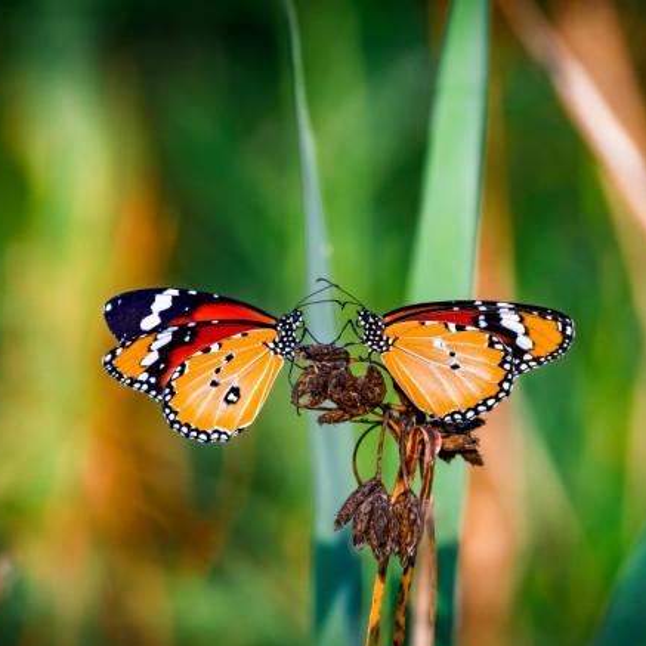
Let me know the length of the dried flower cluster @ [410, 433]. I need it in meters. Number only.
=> 0.05
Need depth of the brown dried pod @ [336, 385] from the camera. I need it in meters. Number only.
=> 0.30
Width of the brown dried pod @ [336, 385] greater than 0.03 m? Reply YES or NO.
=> NO.
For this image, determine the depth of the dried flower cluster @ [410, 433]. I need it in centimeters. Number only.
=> 30
